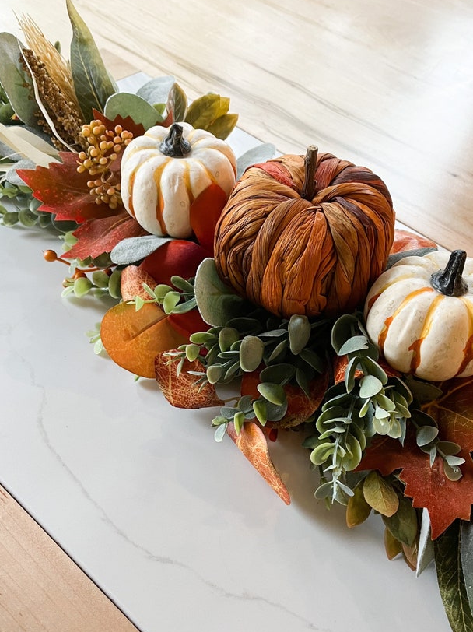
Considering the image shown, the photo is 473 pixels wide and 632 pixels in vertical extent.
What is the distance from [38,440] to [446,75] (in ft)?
2.68

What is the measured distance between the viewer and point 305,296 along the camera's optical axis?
53cm

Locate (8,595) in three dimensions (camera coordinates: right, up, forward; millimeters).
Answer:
(-153, -188, 497)

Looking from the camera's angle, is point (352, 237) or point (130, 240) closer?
point (352, 237)

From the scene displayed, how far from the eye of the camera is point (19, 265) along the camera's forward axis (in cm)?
74

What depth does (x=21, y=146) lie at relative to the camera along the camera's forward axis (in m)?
0.71

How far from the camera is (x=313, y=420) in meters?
0.57

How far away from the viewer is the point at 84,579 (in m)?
0.51

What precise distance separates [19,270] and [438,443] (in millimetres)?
436

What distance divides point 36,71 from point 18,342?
260 mm

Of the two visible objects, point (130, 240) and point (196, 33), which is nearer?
point (130, 240)

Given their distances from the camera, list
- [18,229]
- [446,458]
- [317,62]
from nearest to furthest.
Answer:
1. [446,458]
2. [18,229]
3. [317,62]

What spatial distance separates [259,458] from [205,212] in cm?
20

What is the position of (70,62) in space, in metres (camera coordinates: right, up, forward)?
(-0.16, 0.24, 0.73)

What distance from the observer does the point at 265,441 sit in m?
0.53

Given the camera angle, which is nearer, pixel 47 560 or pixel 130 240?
pixel 47 560

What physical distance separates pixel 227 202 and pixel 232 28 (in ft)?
2.35

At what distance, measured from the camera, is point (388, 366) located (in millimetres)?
517

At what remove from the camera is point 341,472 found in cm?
51

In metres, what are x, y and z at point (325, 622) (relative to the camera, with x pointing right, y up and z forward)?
(0.06, -0.20, 0.48)

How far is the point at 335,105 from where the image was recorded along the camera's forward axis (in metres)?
1.03

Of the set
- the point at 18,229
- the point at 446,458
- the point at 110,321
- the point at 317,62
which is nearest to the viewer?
the point at 446,458

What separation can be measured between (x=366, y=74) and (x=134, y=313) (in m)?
0.65
